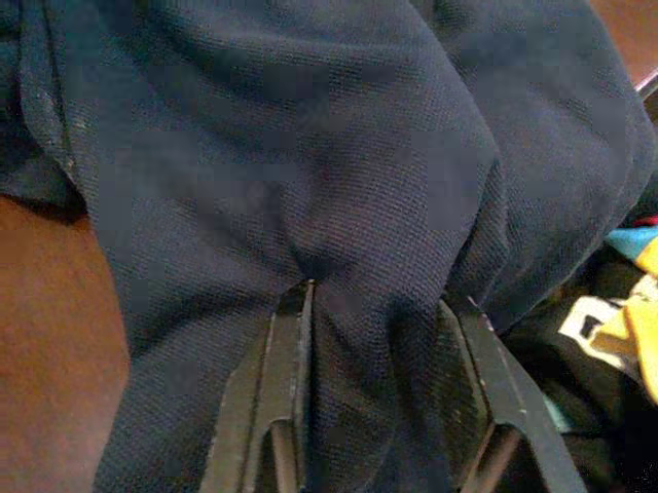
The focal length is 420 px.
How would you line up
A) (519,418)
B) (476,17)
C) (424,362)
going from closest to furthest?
(519,418) → (424,362) → (476,17)

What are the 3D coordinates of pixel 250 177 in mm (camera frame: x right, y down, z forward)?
(-22, -18, 118)

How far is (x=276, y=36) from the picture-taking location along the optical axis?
12.5cm

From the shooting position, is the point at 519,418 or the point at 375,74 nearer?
the point at 519,418

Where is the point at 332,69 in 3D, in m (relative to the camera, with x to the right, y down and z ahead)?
(0.001, -0.046, 0.112)

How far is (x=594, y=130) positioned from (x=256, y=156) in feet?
0.358

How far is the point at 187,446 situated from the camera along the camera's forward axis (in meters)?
0.089

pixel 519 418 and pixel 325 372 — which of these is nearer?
pixel 519 418

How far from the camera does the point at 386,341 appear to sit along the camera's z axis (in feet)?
0.294

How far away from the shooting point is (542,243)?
0.121 m

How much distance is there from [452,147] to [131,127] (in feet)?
0.306

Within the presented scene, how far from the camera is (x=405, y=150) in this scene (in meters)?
0.097

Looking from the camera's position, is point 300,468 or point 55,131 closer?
point 300,468

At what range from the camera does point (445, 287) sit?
97 millimetres

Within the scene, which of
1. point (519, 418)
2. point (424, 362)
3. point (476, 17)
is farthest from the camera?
point (476, 17)

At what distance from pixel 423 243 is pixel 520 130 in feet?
0.219

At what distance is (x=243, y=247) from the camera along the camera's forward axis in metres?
0.108

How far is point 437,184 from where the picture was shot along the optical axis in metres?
0.094

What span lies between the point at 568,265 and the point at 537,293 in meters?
0.012

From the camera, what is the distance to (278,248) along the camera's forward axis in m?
0.107

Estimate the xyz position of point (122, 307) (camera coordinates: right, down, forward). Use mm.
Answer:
(-53, 17, 106)

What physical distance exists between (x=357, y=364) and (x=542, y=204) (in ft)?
0.229
